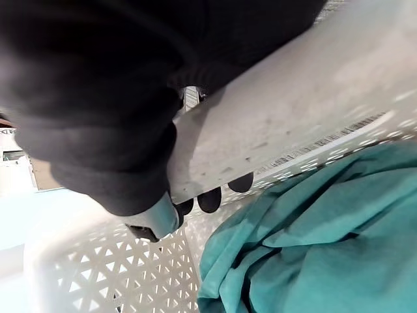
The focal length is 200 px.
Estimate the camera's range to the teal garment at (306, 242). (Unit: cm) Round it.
15
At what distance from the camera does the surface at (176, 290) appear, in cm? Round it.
22
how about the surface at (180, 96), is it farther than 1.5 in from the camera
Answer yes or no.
Yes
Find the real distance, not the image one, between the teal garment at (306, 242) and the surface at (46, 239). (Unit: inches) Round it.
7
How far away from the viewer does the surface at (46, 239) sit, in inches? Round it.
5
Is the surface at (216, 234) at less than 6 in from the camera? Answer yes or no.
No
